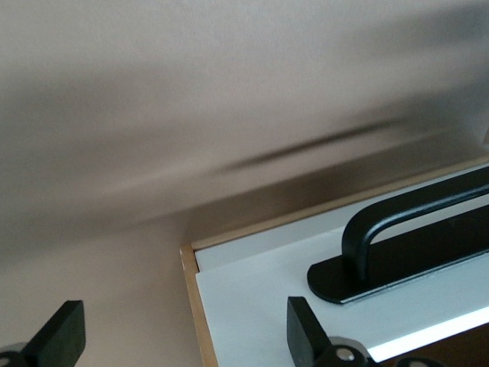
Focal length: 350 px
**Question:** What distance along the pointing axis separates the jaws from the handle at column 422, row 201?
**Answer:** 0.06 metres

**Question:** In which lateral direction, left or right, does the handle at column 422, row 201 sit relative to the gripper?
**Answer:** right

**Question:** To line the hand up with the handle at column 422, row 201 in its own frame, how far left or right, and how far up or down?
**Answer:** right: 0.14 metres / up: 0.04 metres

